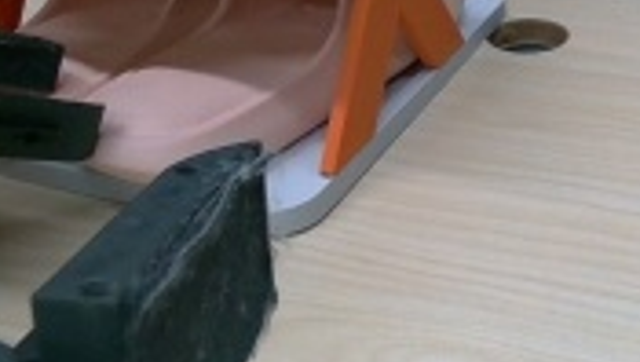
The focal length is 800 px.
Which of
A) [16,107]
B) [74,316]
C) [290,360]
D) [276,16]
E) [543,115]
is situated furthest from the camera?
[276,16]

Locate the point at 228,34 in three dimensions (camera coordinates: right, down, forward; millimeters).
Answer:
(-45, -76, 422)

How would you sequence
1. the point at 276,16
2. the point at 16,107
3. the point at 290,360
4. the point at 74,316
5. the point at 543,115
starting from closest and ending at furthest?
the point at 74,316 → the point at 290,360 → the point at 16,107 → the point at 543,115 → the point at 276,16

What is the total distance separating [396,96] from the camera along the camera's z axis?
40.0cm

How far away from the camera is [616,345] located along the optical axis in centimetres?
25.7

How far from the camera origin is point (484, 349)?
0.876ft

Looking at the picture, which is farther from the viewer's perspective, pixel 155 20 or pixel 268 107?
pixel 155 20

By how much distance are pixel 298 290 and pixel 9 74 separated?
0.554 ft

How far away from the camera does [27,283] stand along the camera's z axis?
13.43 inches

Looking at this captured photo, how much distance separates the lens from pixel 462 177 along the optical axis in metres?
0.352

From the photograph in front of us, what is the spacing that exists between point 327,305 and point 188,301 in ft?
0.729

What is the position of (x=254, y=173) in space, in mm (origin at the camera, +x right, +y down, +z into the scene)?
(-7, -1, 96)

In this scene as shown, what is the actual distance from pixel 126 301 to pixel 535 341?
0.719 feet

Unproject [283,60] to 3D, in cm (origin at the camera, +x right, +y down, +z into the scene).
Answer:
(-1.6, -5.8, 38.8)

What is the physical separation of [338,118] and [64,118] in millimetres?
106

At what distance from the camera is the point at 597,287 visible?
0.923ft

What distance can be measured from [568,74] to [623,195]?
0.375ft

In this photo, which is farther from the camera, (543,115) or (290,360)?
(543,115)

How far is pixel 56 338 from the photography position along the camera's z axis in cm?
7.1

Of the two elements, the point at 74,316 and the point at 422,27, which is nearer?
the point at 74,316

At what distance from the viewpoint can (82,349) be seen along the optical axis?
7.1cm

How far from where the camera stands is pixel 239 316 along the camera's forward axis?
0.309 ft
